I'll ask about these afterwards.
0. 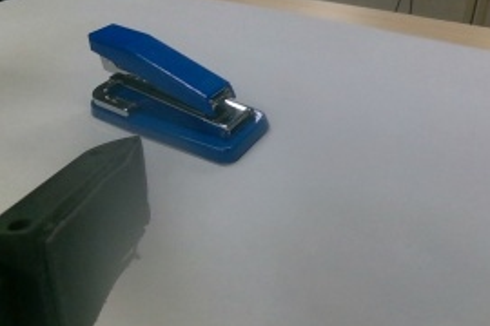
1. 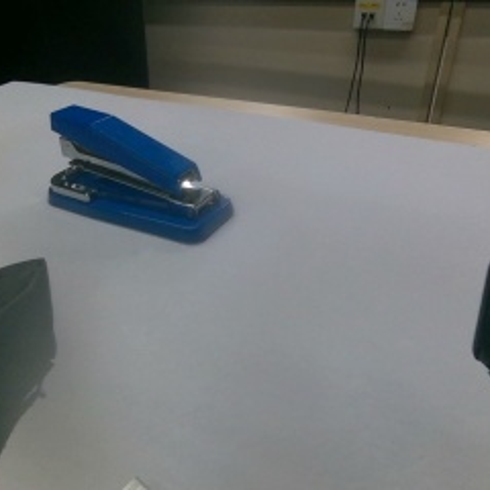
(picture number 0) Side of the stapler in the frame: left.
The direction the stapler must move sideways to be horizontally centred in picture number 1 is right.
